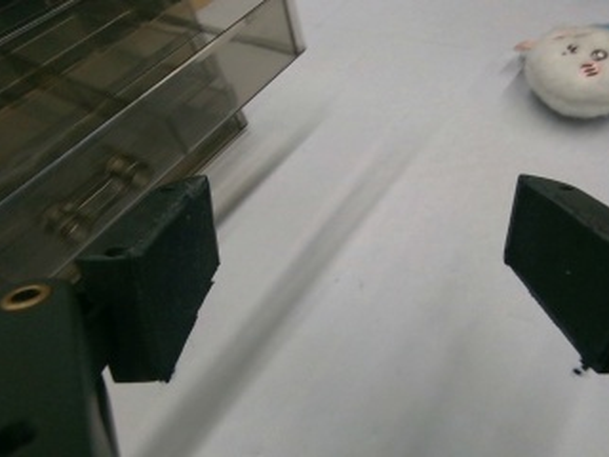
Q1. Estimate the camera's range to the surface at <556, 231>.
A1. 8.6 centimeters

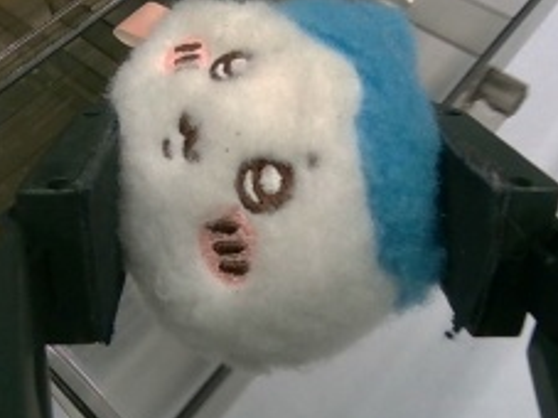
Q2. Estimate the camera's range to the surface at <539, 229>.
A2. 7.9 centimeters

